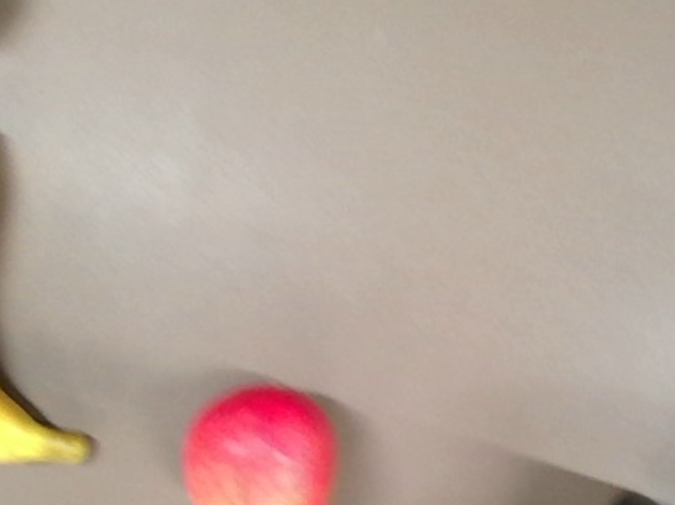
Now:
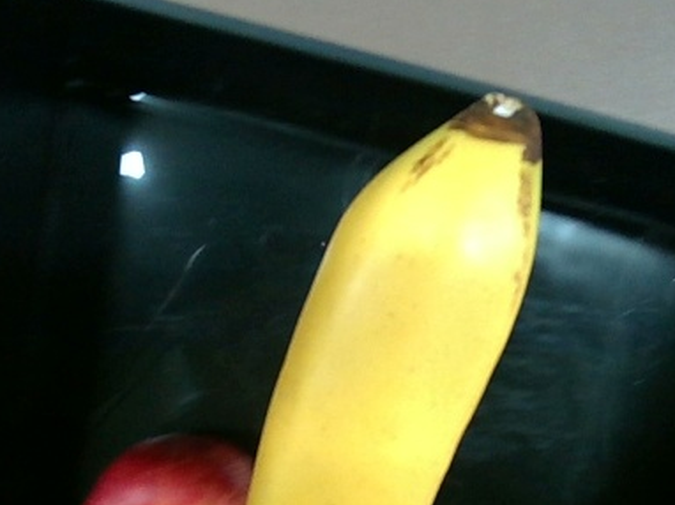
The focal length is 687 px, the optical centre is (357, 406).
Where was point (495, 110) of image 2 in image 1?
moved
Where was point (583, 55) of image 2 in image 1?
out of view
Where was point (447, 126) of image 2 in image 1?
moved
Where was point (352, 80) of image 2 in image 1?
out of view
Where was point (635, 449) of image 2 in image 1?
out of view
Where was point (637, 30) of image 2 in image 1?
out of view
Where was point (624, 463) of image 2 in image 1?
out of view
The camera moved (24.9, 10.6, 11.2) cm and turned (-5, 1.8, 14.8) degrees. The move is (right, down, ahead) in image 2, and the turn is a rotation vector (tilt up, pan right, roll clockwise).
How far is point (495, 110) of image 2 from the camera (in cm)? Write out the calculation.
Same point in image 1: it moved, so can't triangulate
Depth by eye ≈ 10.9 cm
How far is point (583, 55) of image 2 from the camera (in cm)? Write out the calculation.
Same point in image 1: out of view, so can't triangulate
Depth by eye ≈ 26.2 cm
